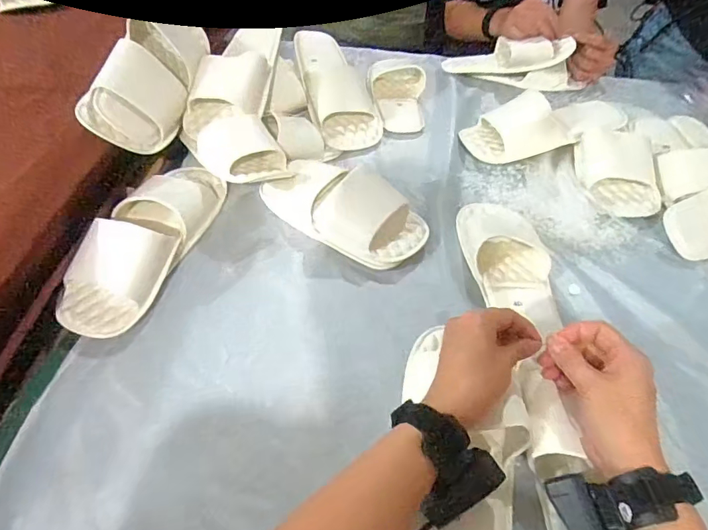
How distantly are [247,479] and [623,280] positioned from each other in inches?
19.73

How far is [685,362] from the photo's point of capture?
52.8 cm

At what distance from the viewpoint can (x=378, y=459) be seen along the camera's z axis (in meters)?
0.342

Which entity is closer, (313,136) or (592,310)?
(592,310)

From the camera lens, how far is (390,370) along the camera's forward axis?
48.7cm

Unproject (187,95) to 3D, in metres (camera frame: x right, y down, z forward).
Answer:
(-0.232, -0.236, 0.664)

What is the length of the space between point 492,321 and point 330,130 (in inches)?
17.35

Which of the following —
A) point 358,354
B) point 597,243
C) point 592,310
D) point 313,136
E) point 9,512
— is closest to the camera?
point 9,512

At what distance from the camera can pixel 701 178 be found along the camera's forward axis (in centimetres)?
69.9

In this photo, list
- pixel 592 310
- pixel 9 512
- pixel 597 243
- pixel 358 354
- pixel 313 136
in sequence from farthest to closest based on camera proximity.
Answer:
1. pixel 313 136
2. pixel 597 243
3. pixel 592 310
4. pixel 358 354
5. pixel 9 512

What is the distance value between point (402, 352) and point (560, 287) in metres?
0.223

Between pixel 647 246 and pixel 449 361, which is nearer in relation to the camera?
pixel 449 361

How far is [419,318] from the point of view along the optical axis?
530 mm

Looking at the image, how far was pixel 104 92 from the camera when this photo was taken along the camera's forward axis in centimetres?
57.4

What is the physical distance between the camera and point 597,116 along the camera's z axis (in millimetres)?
753

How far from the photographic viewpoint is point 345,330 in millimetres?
526

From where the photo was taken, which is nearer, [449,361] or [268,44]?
[449,361]

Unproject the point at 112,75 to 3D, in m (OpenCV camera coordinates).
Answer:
(-0.296, -0.232, 0.585)

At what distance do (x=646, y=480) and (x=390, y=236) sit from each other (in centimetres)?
34.9

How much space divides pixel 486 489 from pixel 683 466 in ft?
0.735

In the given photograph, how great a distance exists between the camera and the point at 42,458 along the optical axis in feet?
1.331

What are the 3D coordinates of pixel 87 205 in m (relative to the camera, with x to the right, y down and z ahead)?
(-0.302, -0.067, 0.540)

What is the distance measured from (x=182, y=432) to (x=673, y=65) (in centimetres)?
123.7
